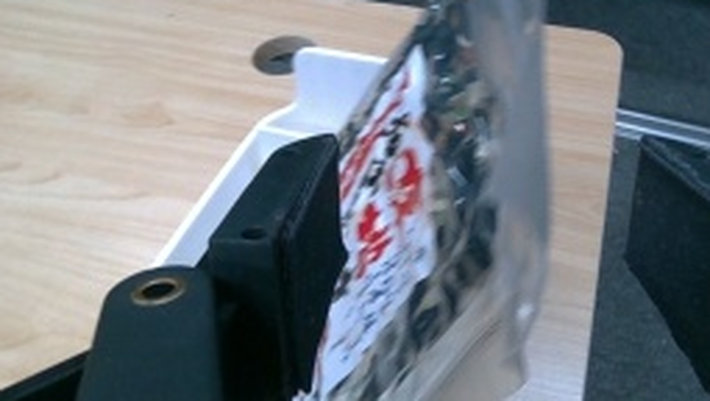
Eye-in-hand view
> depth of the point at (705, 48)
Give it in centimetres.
Around 128.1 cm
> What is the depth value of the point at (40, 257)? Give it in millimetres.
Around 371 mm
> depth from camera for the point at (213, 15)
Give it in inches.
Around 20.1 in
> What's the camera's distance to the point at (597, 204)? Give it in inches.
Around 13.6 in
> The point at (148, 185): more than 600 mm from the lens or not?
No
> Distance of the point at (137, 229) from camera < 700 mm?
Yes
